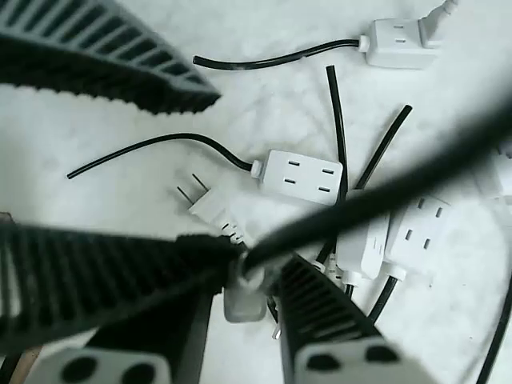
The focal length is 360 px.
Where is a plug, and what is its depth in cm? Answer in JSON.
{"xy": [289, 174], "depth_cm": 23.0}
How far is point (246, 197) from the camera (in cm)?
24.3
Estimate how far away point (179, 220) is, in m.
0.237
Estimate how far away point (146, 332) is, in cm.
8.4
